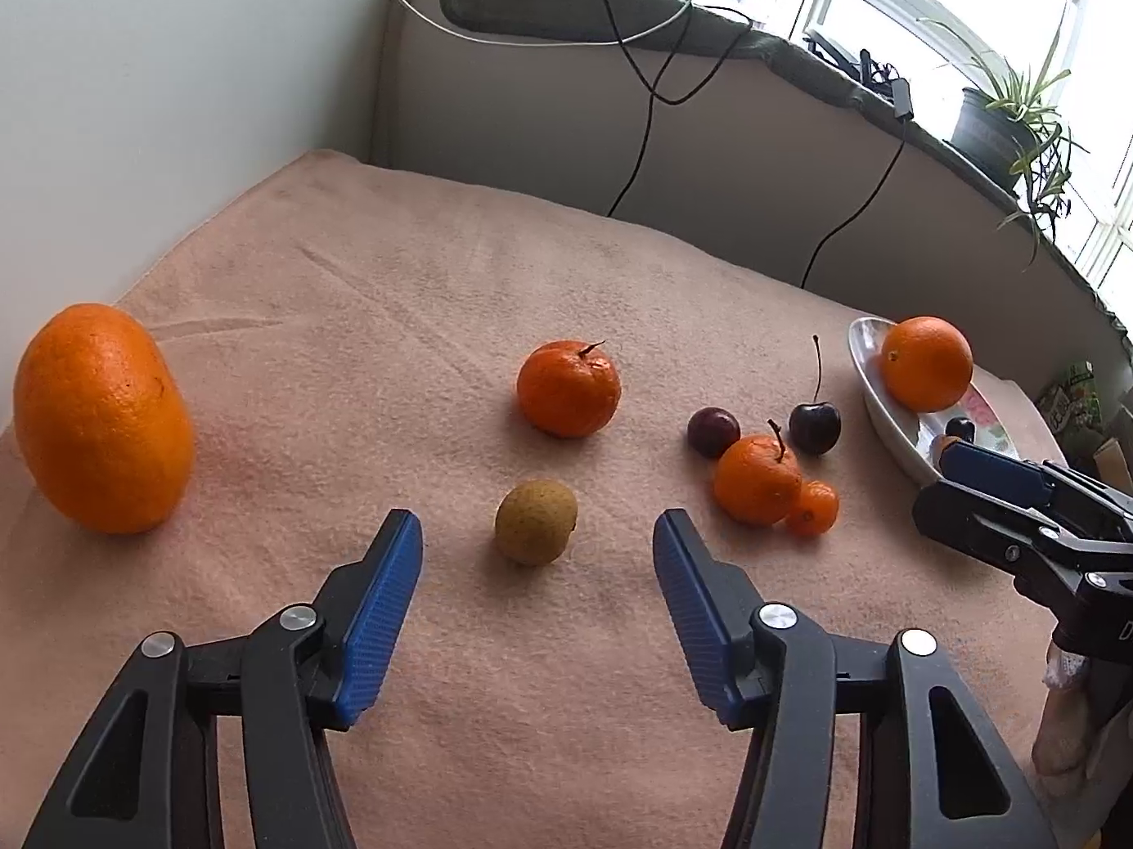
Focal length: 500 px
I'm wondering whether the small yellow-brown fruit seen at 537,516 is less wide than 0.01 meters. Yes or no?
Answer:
no
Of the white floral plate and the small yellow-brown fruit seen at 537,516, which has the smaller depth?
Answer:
the small yellow-brown fruit
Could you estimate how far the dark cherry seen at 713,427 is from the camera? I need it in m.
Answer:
0.21 meters
